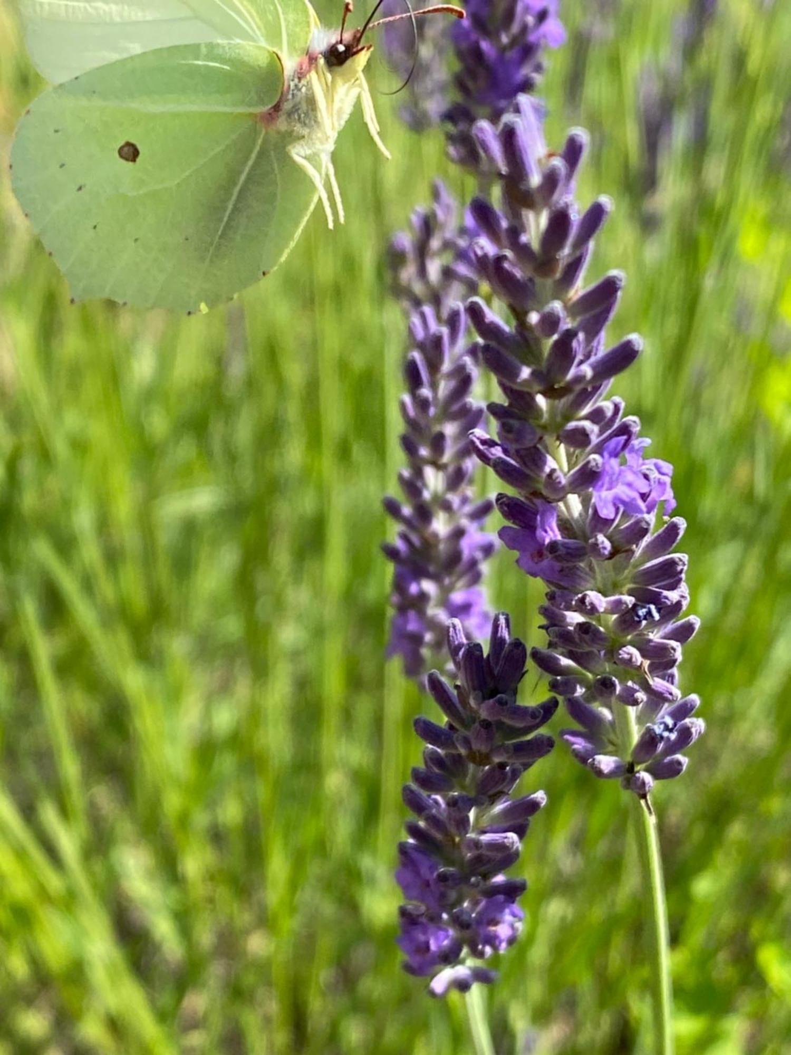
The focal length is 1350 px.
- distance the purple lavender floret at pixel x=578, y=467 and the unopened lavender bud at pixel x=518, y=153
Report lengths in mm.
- ~27 millimetres.
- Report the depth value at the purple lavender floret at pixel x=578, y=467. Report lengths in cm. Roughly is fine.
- ~11 centimetres.
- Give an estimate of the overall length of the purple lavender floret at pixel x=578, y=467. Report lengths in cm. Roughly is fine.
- ~6 centimetres.
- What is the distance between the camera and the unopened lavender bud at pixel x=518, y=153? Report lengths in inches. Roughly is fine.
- ~5 inches.
